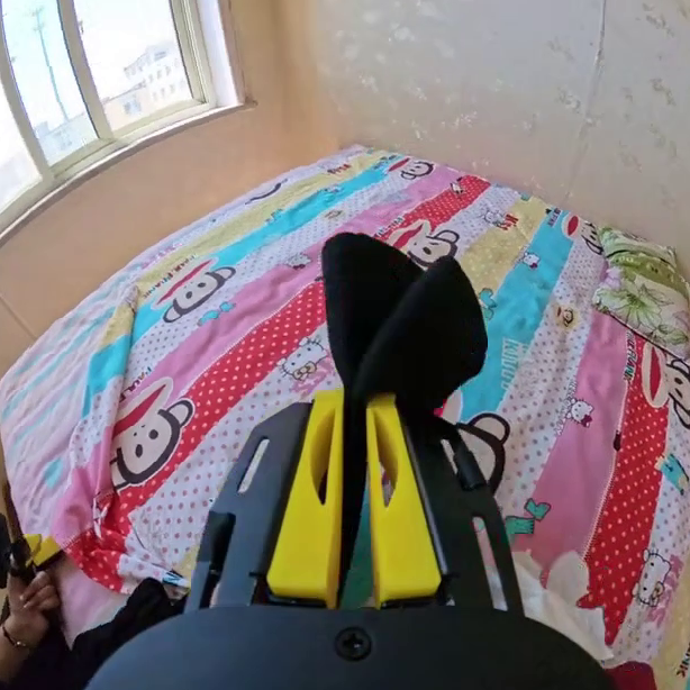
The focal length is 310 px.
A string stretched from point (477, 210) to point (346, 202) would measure 352 mm.
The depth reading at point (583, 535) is 270 mm.
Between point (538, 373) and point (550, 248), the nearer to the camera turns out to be point (538, 373).
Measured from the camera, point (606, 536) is 262 mm away.
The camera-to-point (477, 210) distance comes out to 783 mm.
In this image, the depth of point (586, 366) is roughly 442 mm.
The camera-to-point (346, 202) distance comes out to 836 mm.
